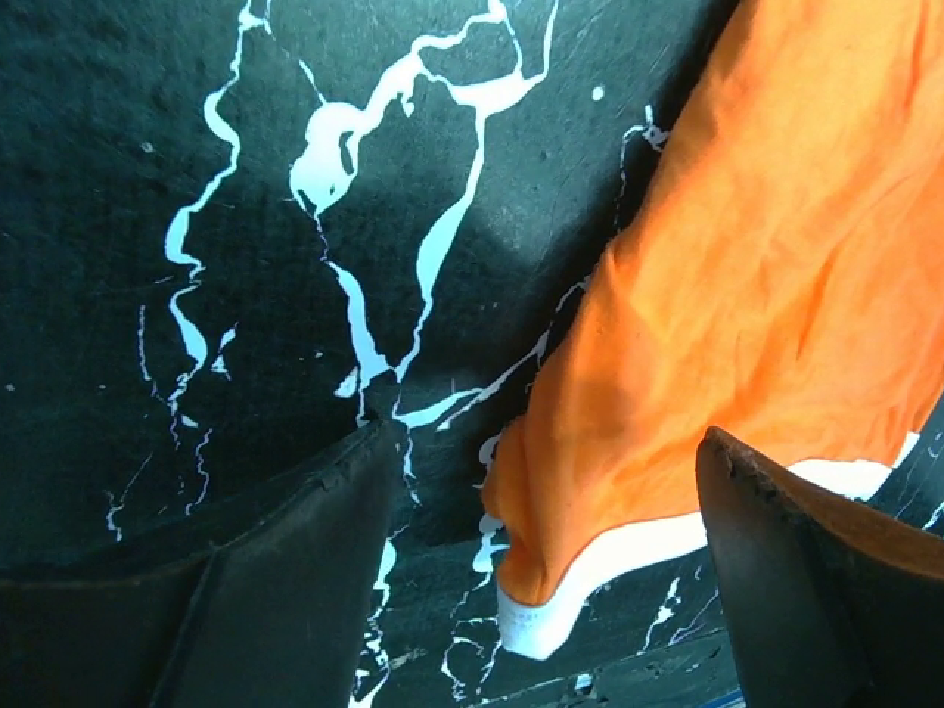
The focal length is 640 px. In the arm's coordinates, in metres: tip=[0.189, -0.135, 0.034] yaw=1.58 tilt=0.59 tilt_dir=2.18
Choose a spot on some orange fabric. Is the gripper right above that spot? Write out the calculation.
Orange fabric: at (875, 162)
Going straight down, the gripper lands at: (536, 428)
Error right in the image ≈ 0.098 m
Error up in the image ≈ 0.051 m
Image right, in the arm's axes = (cos(yaw), sin(yaw)) = (cos(1.58), sin(1.58)) = (-0.009, 1.000)
Image up, in the arm's axes = (-sin(yaw), cos(yaw)) = (-1.000, -0.009)
Move = error right * image right + error up * image up = 0.098 * (-0.009, 1.000) + 0.051 * (-1.000, -0.009) = (-0.052, 0.098) m
New position = tip + move = (0.189, -0.135) + (-0.052, 0.098) = (0.137, -0.037) m
Length of the move = sqrt((-0.052)^2 + 0.098^2) = 0.111 m
Lined up (within 0.02 m)? 0.111 >= 0.02, so no
